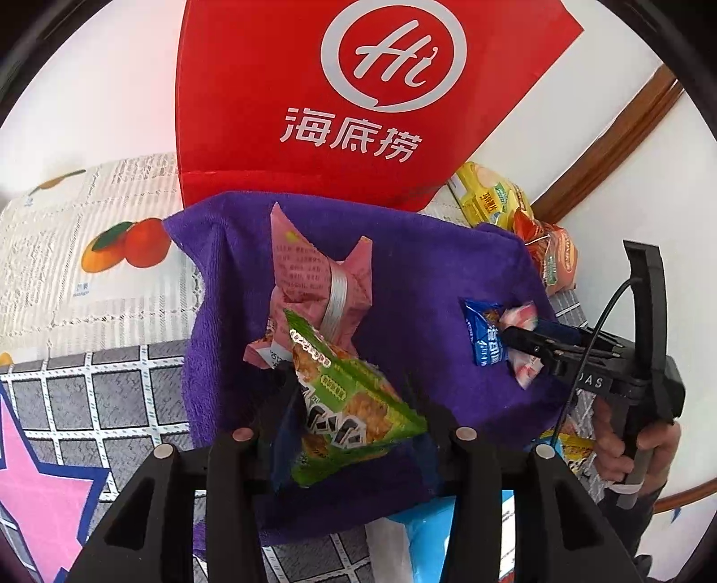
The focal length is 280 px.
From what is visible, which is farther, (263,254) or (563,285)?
(563,285)

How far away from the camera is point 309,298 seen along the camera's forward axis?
0.396ft

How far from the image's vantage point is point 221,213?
0.492ft

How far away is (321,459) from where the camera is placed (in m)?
0.094

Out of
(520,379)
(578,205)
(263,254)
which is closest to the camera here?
(263,254)

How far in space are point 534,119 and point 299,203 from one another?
40.9cm

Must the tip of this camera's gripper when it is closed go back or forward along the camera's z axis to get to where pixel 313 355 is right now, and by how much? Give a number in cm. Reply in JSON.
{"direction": "back", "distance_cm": 3.1}

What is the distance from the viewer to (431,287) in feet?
0.773

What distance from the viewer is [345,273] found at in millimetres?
132

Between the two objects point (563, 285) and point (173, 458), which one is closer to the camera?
point (173, 458)

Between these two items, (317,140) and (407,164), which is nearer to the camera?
(317,140)

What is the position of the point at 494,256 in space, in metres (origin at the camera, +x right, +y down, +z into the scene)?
(0.159, -0.061, 0.276)

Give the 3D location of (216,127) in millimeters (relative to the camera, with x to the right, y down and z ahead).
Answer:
(-79, -106, 118)

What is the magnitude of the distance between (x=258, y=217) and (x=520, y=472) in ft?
0.640

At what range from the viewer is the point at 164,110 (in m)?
0.159

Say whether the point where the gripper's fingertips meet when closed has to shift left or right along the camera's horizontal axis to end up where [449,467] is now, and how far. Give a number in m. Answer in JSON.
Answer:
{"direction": "right", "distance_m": 0.027}

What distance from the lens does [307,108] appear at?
12.6 centimetres

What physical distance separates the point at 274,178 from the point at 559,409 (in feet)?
1.070

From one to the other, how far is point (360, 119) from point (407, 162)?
0.190 feet

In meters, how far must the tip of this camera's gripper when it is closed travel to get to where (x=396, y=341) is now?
0.078

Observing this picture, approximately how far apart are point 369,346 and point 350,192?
12.0 cm

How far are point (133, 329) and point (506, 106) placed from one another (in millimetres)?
302

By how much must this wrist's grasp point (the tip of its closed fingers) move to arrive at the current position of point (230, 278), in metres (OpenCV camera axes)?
(-0.073, -0.054, 0.021)

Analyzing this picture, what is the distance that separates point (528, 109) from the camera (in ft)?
0.862

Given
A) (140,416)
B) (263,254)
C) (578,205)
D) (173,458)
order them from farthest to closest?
1. (578,205)
2. (263,254)
3. (140,416)
4. (173,458)

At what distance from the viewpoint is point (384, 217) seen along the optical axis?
21.2 cm

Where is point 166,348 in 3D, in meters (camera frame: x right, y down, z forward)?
(-0.114, 0.022, 0.139)
